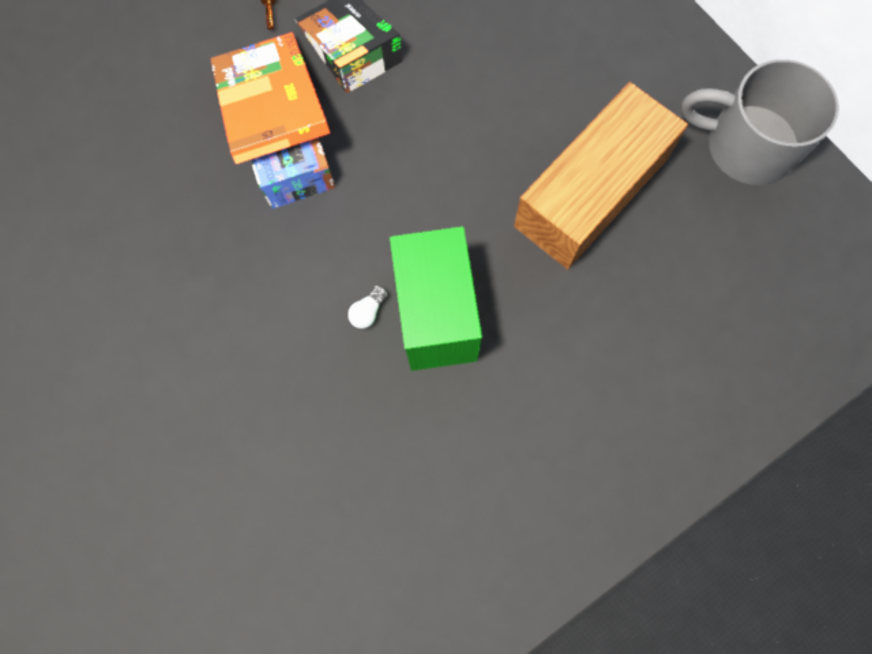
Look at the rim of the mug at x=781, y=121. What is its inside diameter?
7 cm.
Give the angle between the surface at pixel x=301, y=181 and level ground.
89°.
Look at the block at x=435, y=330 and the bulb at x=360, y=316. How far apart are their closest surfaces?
1 cm.
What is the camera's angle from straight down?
15°.
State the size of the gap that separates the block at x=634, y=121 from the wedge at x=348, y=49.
18 cm.
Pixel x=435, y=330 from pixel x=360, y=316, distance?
9 cm.
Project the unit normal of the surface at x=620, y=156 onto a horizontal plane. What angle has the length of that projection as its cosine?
90°.
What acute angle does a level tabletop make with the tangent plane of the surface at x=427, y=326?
0°.
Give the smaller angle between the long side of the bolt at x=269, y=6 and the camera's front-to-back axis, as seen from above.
3°.
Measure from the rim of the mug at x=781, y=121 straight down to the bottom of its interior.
6 cm.
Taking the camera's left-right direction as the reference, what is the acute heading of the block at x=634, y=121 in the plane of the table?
48°.
